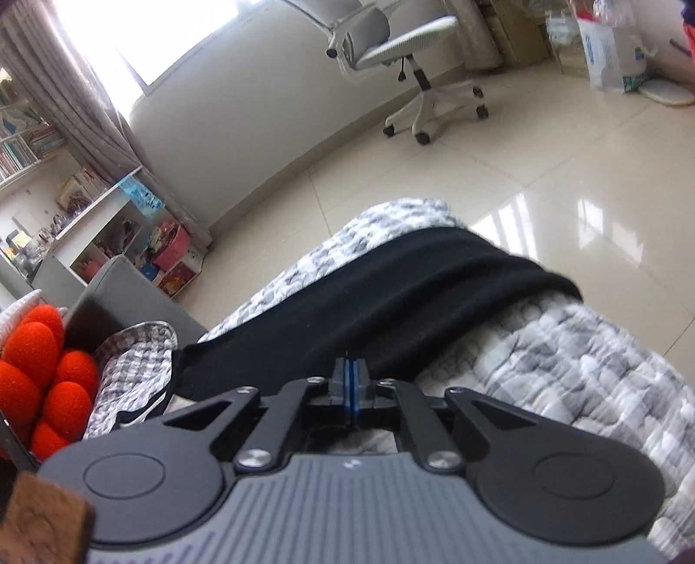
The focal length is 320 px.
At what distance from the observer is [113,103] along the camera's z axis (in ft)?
4.245

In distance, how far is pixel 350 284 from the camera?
0.247m

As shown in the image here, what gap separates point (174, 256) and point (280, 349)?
68.61 inches

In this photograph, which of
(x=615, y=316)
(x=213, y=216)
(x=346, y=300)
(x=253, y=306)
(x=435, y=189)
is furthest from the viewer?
(x=213, y=216)

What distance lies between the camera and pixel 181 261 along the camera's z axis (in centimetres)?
171.1

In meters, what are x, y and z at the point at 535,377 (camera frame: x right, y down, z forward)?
(0.092, 0.044, 0.136)

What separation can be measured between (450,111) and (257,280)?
1220 millimetres

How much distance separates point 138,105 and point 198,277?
1.170 metres

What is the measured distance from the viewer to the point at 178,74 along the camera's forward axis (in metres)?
1.396

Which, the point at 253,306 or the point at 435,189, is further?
the point at 435,189

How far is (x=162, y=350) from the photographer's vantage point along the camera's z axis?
0.573 m

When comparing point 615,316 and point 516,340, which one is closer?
point 516,340

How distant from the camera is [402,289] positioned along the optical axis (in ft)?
0.701

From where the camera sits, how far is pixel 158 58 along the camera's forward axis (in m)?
1.326

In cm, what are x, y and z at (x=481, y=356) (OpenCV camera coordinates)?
(7.1, 3.7, 16.1)

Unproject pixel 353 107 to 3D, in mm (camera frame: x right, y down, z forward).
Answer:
(28, -1113, 1772)

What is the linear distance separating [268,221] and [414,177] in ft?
2.800

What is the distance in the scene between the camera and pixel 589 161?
0.710 metres

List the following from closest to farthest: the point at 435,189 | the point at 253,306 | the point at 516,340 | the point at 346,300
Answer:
1. the point at 516,340
2. the point at 346,300
3. the point at 253,306
4. the point at 435,189

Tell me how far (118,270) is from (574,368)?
2.631 ft

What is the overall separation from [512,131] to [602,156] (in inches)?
16.14

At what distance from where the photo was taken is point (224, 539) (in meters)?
0.035
